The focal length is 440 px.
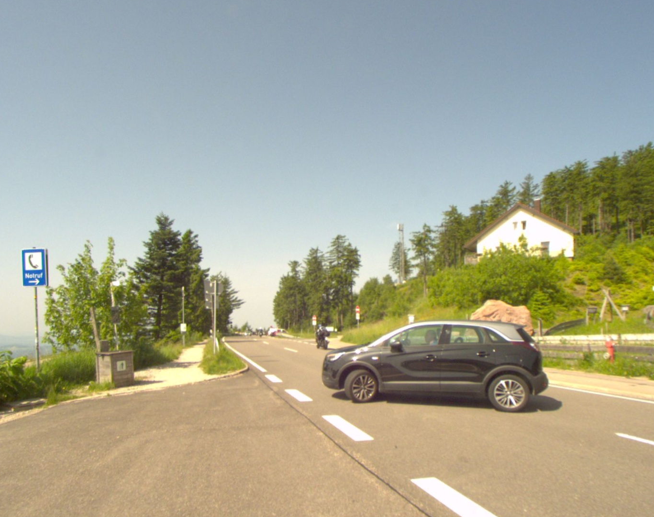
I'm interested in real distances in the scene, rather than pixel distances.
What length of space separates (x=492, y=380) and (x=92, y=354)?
1170 cm

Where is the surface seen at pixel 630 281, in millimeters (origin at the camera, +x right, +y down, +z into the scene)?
(27001, 2286, 40277)

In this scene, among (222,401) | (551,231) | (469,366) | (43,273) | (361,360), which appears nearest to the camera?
(469,366)

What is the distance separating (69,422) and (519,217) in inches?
2124

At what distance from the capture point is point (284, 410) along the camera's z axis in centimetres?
781

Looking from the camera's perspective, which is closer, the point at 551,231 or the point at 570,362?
the point at 570,362

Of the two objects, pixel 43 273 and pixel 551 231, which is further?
pixel 551 231

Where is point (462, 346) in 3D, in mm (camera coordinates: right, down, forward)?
(2384, 1587, 7684)

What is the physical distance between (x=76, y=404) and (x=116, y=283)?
7.68m

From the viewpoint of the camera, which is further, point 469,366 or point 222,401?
point 222,401

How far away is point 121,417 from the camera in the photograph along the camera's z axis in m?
7.43

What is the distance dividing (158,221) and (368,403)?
34.6m

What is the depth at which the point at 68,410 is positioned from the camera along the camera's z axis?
851 cm

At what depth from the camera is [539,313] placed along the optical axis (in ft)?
99.5

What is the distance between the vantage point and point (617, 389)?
10683 mm

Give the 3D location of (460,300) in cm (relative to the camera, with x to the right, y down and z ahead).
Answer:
(1051, 346, 3513)

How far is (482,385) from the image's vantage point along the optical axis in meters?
7.36

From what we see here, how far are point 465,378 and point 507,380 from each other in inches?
26.2

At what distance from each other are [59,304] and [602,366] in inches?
727

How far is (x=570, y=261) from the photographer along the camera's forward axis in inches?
1810

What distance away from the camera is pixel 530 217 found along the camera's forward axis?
173ft

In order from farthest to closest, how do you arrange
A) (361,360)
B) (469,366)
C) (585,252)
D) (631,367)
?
(585,252), (631,367), (361,360), (469,366)

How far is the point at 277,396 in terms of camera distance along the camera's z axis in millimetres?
9416
